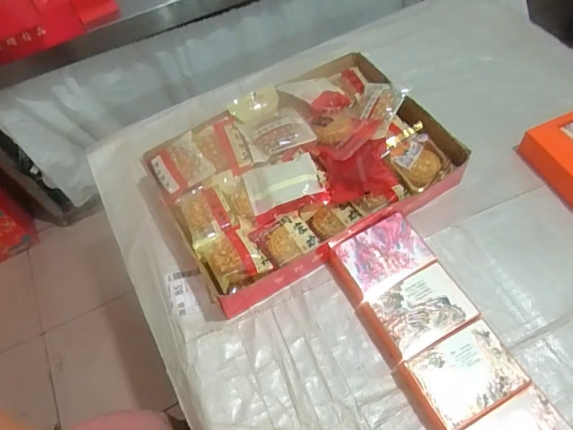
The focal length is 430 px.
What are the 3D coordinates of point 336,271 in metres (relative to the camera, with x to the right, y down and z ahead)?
(0.083, 0.093, 0.717)

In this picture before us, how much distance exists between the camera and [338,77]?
87.3 cm

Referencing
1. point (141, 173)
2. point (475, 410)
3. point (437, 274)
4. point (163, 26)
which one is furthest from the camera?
point (163, 26)

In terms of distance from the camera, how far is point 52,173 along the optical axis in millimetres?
1400

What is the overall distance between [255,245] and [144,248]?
0.231 metres

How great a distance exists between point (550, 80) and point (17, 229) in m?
1.628

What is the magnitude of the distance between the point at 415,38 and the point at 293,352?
76.1 centimetres

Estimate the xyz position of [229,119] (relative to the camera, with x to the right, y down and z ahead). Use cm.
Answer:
(-10.6, -17.9, 81.0)

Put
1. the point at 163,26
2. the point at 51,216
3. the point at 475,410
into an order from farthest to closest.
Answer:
the point at 51,216 → the point at 163,26 → the point at 475,410

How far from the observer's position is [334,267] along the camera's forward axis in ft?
2.345

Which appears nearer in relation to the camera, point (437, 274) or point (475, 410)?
point (475, 410)

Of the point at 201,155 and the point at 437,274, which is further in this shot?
the point at 201,155

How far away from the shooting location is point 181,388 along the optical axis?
2.172 ft

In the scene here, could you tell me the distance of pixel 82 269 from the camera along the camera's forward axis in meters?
1.558

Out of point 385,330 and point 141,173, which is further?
point 141,173

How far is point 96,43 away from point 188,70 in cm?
28.7

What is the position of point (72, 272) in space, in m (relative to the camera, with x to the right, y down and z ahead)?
(-0.772, 0.205, 1.558)

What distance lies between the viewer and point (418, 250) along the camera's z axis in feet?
2.182

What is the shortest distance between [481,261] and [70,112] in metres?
1.184

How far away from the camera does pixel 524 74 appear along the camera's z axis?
2.992ft

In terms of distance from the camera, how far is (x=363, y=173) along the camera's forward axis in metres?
0.723

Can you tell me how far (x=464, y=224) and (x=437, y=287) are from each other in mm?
157

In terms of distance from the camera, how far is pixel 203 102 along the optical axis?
968mm
